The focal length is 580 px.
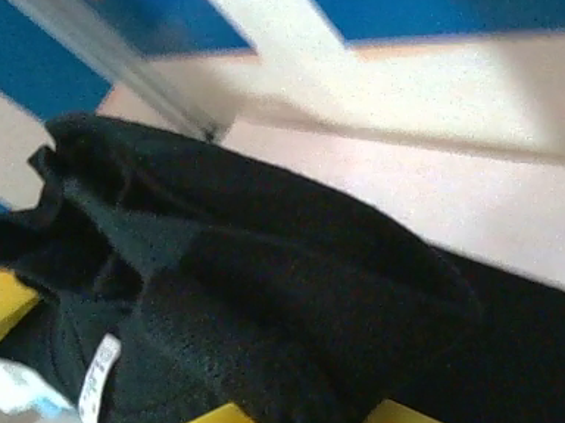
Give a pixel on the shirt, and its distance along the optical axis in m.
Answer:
(292,304), 0.077 m

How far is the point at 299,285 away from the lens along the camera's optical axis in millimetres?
77

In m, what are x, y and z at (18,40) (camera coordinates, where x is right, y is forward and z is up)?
(-0.315, 0.710, 0.205)

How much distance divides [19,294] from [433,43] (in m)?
0.331

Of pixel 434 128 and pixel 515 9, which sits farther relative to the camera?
pixel 434 128

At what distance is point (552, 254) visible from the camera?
41.0 centimetres

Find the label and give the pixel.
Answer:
(103, 370)

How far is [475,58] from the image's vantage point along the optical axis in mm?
411

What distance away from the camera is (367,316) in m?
0.072

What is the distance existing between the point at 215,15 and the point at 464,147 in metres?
0.268

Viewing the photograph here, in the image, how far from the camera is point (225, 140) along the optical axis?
31.12 inches

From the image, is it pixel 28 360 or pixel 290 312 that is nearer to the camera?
pixel 290 312

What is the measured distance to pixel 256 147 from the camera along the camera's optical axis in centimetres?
73.3

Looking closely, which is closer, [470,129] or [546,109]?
[546,109]

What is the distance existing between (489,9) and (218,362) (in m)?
0.354

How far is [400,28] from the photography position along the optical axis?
42.7cm

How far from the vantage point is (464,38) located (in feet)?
1.309

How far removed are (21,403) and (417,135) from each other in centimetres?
46.6

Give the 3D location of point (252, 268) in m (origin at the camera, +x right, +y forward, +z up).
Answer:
(-0.004, 0.081, -0.008)
